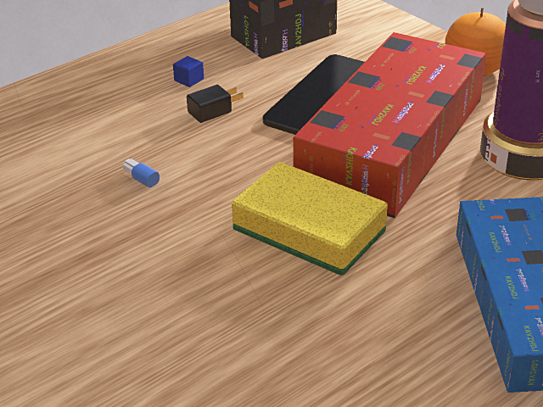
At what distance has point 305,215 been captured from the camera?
32.66 inches

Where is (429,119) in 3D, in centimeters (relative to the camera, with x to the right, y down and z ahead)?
(14.2, -7.5, 89.7)

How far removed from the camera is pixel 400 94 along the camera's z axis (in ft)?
3.059

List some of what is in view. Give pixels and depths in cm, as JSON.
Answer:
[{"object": "charger", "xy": [211, 103], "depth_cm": 99.5}, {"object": "cube", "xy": [188, 71], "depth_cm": 104.6}]

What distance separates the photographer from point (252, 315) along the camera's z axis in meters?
0.781

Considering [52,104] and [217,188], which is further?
[52,104]

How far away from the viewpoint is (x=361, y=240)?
2.689ft

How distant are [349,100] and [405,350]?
27.5 cm

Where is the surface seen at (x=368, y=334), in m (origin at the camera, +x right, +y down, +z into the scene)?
(0.074, 0.100, 0.761)

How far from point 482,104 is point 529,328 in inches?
14.43

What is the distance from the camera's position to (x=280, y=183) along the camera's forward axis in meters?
0.866

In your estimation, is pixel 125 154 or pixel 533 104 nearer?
pixel 533 104

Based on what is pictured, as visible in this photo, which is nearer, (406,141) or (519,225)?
(519,225)

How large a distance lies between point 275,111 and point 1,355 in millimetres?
387

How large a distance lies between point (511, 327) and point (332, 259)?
16.3 centimetres

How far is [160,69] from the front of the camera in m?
1.091

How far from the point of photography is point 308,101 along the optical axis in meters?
1.017

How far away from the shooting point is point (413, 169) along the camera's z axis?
2.890 feet
